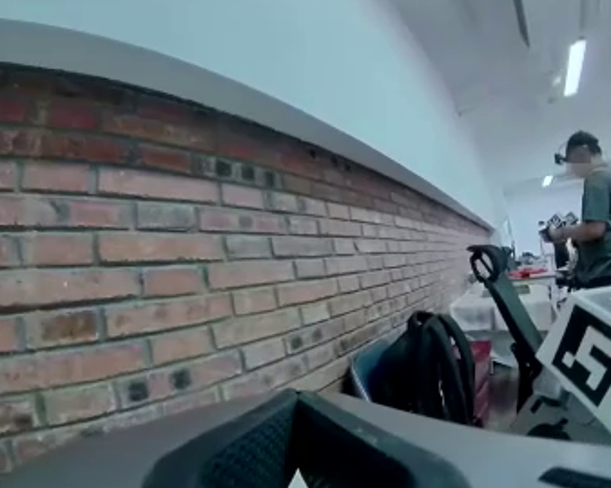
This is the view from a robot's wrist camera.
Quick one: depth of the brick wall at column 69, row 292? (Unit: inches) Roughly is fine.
13 inches.
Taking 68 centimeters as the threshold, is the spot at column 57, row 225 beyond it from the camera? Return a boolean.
False
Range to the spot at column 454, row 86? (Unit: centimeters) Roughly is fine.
293 centimeters.
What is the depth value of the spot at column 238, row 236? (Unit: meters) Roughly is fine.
0.58 meters.
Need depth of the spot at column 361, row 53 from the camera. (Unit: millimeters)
941 millimeters.
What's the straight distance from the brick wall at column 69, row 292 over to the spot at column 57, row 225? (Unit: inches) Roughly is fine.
4 inches.
